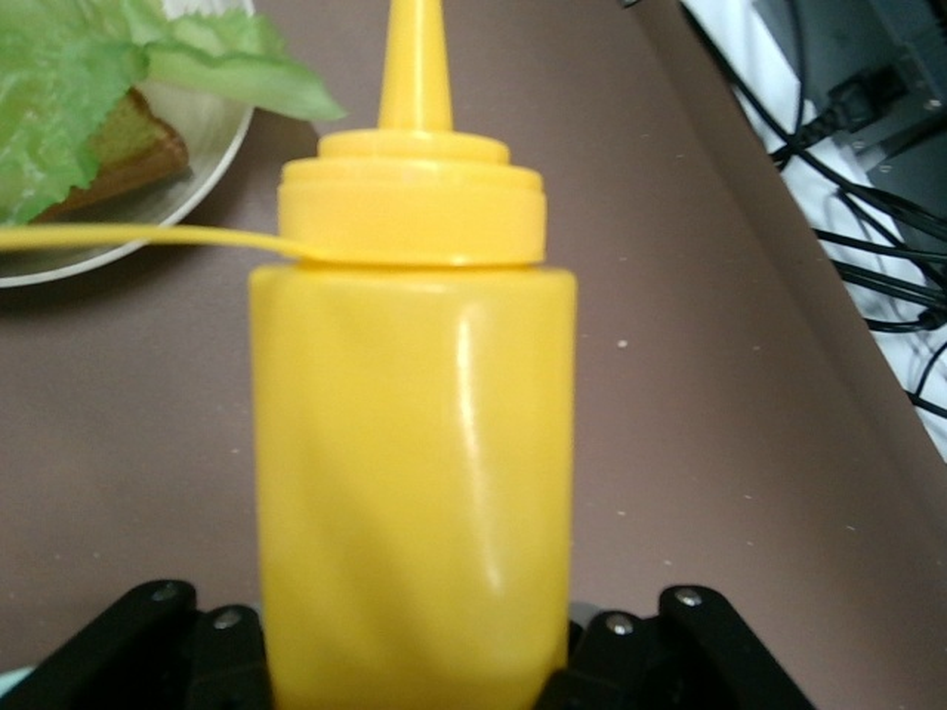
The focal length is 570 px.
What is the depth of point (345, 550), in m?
0.08
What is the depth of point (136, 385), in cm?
23.4
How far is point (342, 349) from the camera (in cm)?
7.7
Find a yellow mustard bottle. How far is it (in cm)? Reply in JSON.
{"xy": [412, 351], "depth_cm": 7.6}
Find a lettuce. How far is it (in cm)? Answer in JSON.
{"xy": [74, 55], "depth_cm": 19.3}
